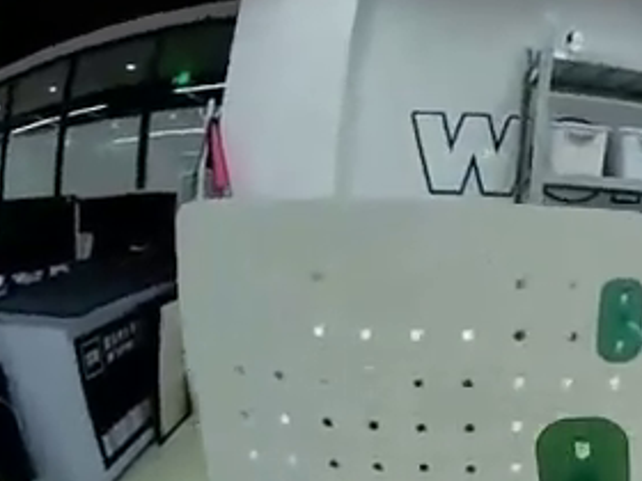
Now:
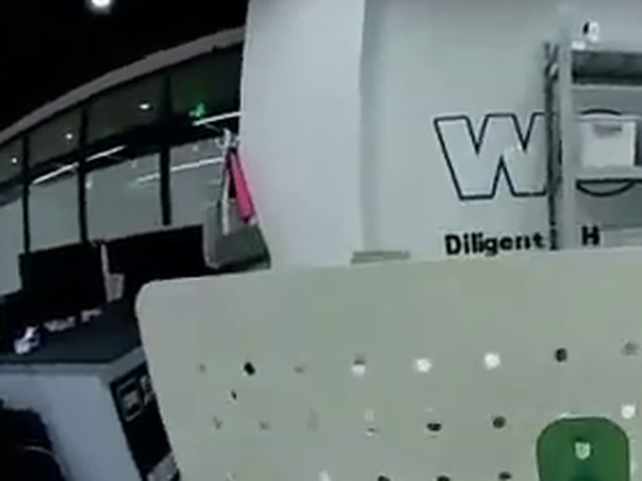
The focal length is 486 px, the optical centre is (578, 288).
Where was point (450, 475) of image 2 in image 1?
[425, 377]
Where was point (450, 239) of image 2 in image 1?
hidden
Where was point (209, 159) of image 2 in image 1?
[188, 128]
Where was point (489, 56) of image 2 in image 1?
[473, 55]
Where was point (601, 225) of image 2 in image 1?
hidden
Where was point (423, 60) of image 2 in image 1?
[408, 53]
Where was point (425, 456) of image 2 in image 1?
[407, 359]
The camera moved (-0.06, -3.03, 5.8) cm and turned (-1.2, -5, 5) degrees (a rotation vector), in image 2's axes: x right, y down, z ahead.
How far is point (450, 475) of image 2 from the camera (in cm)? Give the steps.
Same point in image 1: (425, 377)
Lens distortion: too large to triangulate
Depth by eye ≈ 18.4 cm
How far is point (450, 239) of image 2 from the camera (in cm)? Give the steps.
Same point in image 1: hidden, so can't triangulate
Depth by eye ≈ 255.3 cm
